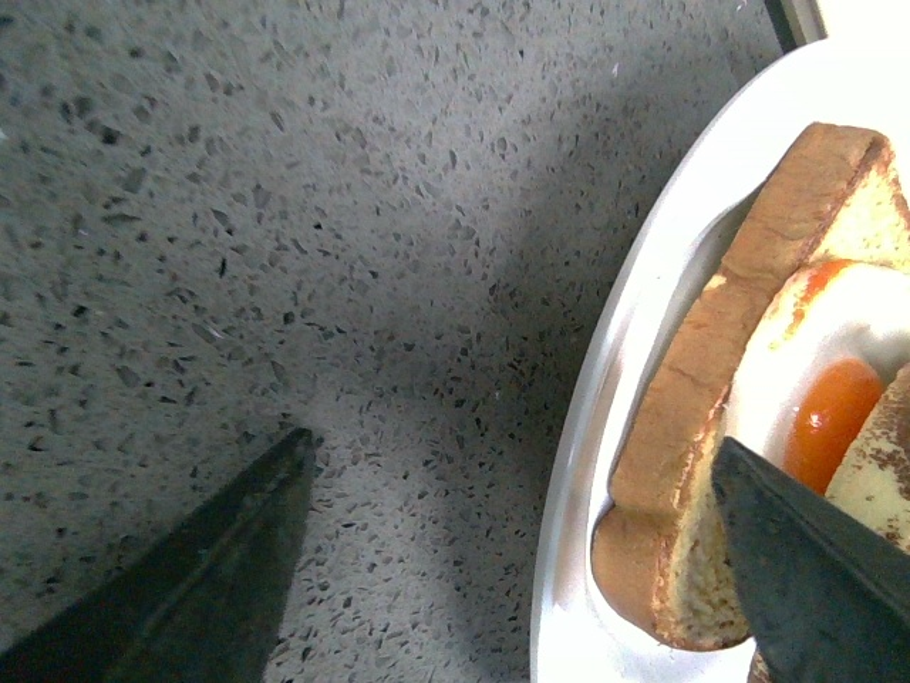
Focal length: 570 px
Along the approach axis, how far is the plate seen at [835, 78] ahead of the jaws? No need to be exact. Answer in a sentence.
Along the tool axis, the plate seen at [835, 78] sits beyond the tool tip by 6 cm.
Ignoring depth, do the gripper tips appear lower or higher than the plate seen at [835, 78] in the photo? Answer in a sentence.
In the photo, the gripper tips appear lower than the plate seen at [835, 78].
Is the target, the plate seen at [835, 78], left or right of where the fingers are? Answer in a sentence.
Compared with the jaws, the plate seen at [835, 78] is off to the right.
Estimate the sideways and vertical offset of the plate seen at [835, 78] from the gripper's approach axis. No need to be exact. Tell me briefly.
Shift 8 cm to the right and 6 cm up.
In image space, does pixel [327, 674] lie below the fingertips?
Yes.
